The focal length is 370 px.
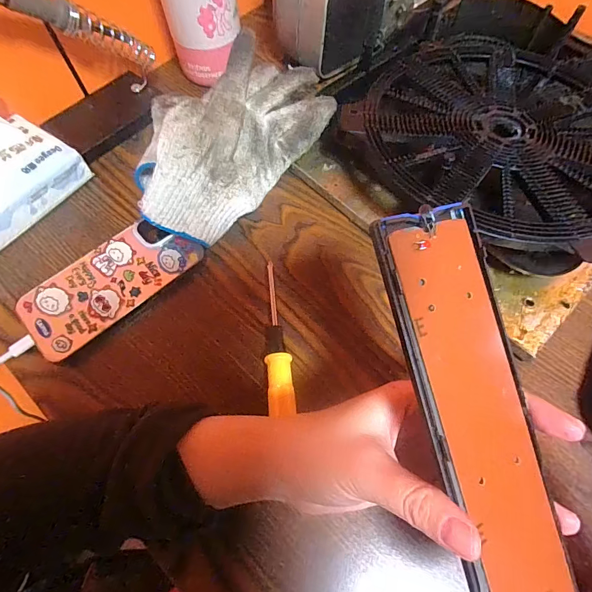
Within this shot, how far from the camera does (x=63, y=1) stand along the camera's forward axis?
292 millimetres

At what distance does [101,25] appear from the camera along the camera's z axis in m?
0.321

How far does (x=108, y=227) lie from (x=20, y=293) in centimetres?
8.8

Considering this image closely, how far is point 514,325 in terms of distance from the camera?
0.287 m

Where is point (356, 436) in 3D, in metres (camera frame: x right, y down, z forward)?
(0.028, 0.066, 0.172)

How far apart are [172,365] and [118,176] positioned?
200 millimetres

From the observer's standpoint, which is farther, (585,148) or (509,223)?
(585,148)

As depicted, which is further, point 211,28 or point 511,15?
point 511,15

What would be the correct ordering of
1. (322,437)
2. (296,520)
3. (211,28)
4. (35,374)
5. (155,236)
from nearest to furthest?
(322,437) → (296,520) → (35,374) → (155,236) → (211,28)

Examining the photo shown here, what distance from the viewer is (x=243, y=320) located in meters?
0.295

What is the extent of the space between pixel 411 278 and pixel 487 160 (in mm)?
202

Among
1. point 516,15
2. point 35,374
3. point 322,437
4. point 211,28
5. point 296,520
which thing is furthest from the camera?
point 516,15

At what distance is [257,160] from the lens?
1.091 feet

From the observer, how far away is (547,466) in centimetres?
25.0

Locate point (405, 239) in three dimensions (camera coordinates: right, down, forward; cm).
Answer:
(4.4, -2.2, 14.7)

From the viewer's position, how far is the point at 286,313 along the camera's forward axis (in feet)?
0.971

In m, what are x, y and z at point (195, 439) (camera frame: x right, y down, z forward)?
(-0.055, 0.078, 0.200)

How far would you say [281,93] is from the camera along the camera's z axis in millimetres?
328

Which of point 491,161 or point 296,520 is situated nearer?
point 296,520

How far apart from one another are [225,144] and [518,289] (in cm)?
27.0

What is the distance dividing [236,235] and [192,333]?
0.318 feet

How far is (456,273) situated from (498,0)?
43.7 centimetres

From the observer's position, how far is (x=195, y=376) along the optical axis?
0.280m
